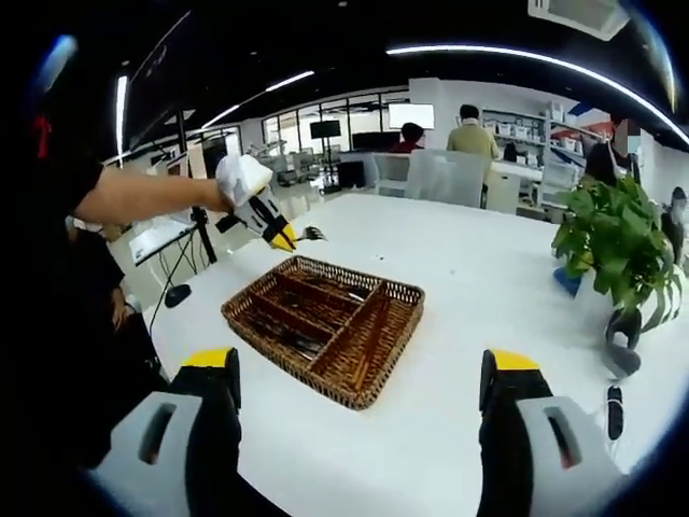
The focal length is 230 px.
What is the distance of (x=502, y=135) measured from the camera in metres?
3.442

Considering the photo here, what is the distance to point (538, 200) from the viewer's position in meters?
1.833

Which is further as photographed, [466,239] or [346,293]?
[466,239]

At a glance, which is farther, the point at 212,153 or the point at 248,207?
the point at 212,153

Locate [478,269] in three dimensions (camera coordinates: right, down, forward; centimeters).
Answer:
(33.1, 5.2, 56.1)

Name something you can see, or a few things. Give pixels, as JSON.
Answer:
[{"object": "tray", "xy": [323, 324]}]

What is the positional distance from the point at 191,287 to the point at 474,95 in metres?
5.748

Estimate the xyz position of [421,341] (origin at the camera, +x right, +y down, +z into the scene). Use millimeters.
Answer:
(117, 168, 384)

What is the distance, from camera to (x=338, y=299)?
0.446 meters

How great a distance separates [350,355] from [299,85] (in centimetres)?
625.5

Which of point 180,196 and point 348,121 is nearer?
point 180,196

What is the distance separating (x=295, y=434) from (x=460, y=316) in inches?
15.28

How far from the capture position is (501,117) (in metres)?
3.536

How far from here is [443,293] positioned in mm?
499

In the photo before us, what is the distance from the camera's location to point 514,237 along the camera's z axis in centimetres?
70.3

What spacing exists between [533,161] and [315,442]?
16.794ft

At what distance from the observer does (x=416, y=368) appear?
13.01 inches

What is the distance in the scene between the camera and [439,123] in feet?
14.517
